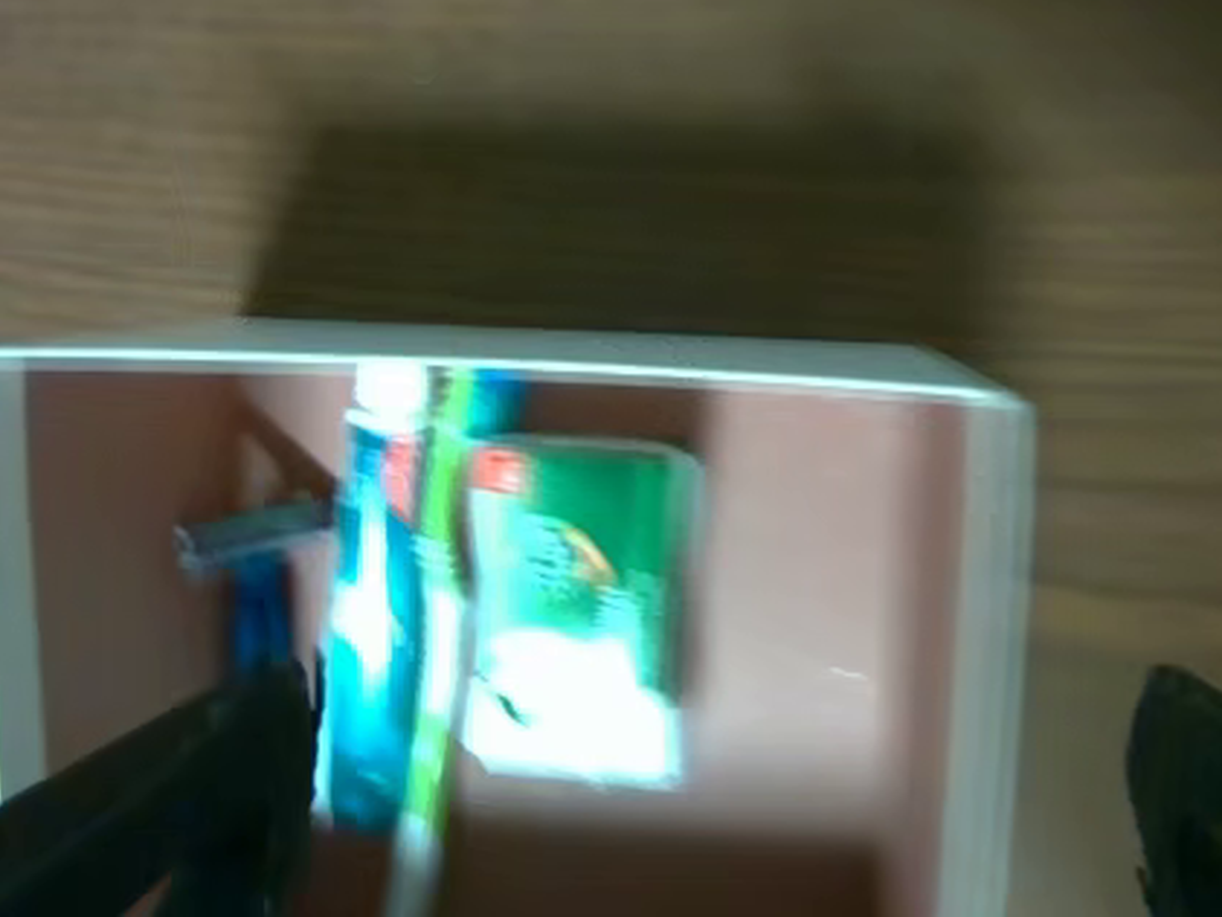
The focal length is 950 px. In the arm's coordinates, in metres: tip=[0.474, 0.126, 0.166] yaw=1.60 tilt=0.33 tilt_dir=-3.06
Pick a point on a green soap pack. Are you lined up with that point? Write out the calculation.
Green soap pack: pixel (584, 500)
Spot straight below the gripper: (733, 459)
Offset right in the image ≈ -0.036 m
Offset up in the image ≈ -0.006 m
Image right, in the arm's axes = (cos(yaw), sin(yaw)) = (cos(1.60), sin(1.60)) = (-0.029, 1.000)
Image up, in the arm's axes = (-sin(yaw), cos(yaw)) = (-1.000, -0.029)
Move = offset right × image right + offset up × image up = -0.036 × (-0.029, 1.000) + (-0.006) × (-1.000, -0.029) = (0.007, -0.036) m
Target = tip + move = (0.474, 0.126) + (0.007, -0.036) = (0.481, 0.090) m
Length of the move = √(0.007² + (-0.036)²) = 0.037 m
Lined up (within 0.02 m)? 0.037 ≥ 0.02, so no
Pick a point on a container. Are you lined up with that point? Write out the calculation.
Container: pixel (834, 813)
Spot straight below the gripper: (733, 459)
Offset right in the image ≈ 0.030 m
Offset up in the image ≈ -0.103 m
Image right, in the arm's axes = (cos(yaw), sin(yaw)) = (cos(1.60), sin(1.60)) = (-0.029, 1.000)
Image up, in the arm's axes = (-sin(yaw), cos(yaw)) = (-1.000, -0.029)
Move = offset right × image right + offset up × image up = 0.030 × (-0.029, 1.000) + (-0.103) × (-1.000, -0.029) = (0.102, 0.033) m
Target = tip + move = (0.474, 0.126) + (0.102, 0.033) = (0.576, 0.159) m
Length of the move = √(0.102² + 0.033²) = 0.107 m
Lined up (within 0.02 m)? 0.107 ≥ 0.02, so no
